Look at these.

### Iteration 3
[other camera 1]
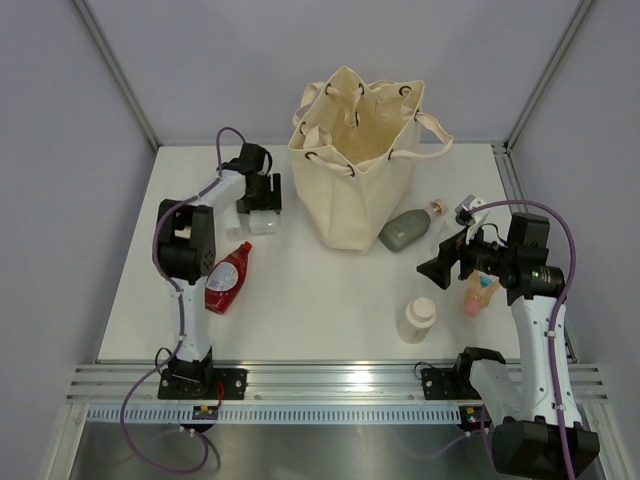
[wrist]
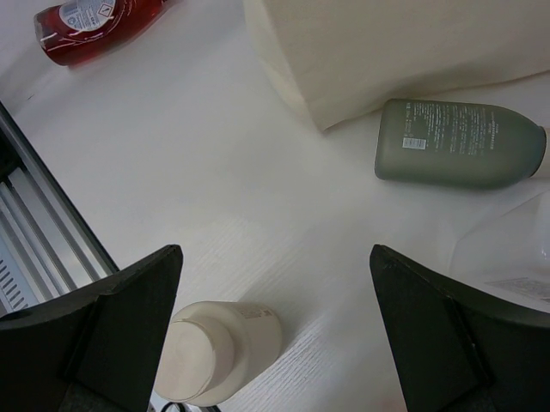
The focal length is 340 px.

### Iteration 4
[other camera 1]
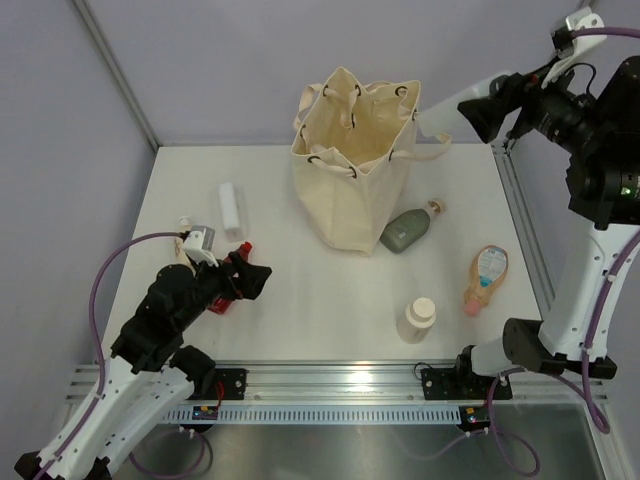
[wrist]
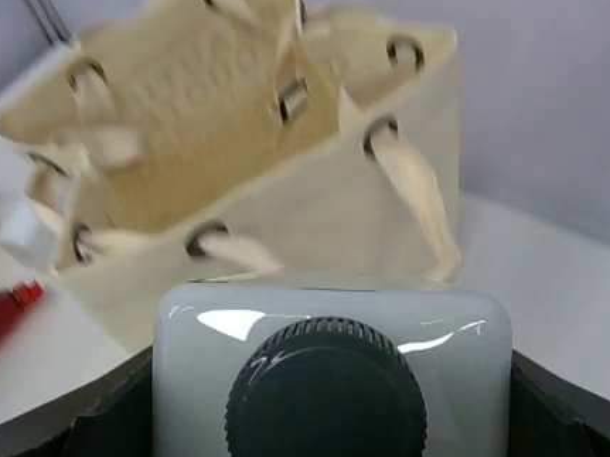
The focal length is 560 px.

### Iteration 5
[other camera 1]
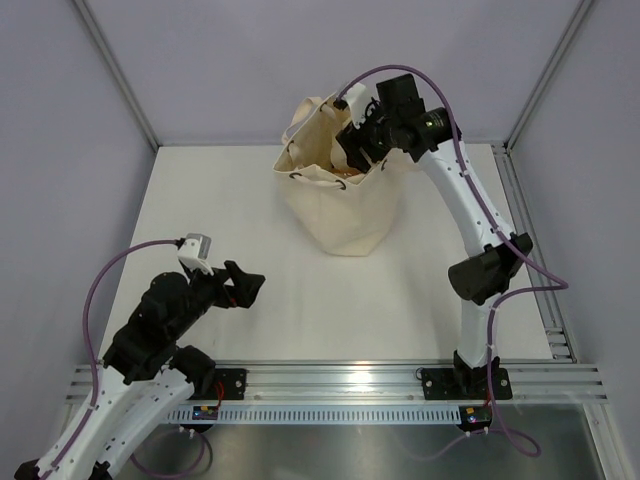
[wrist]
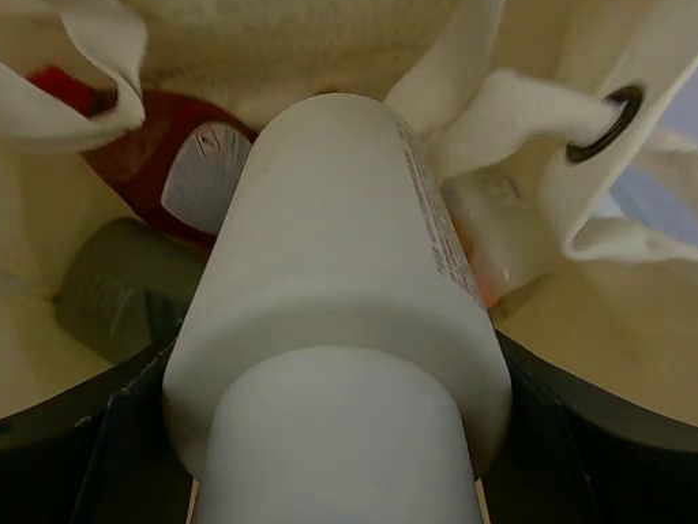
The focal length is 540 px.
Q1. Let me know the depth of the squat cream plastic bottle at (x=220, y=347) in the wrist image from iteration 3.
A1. 8.1 inches.

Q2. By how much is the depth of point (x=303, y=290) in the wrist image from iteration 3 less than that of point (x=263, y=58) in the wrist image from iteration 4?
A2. 5.4 inches.

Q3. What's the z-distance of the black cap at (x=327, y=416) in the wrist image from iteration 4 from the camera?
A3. 3.4 inches.

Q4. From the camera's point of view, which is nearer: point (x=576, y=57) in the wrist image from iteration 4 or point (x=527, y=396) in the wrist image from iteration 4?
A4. Point (x=527, y=396) in the wrist image from iteration 4.

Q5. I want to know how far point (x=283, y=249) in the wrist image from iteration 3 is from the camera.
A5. 14.3 inches.

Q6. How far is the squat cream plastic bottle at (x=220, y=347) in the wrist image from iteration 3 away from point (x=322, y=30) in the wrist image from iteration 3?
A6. 8.5 inches.

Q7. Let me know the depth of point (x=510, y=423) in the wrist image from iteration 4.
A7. 4.2 inches.

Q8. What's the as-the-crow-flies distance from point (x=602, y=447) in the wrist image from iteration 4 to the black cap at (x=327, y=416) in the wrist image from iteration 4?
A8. 1.6 inches.

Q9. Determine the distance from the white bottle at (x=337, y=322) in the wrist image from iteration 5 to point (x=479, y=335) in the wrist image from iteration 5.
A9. 1.0 inches.

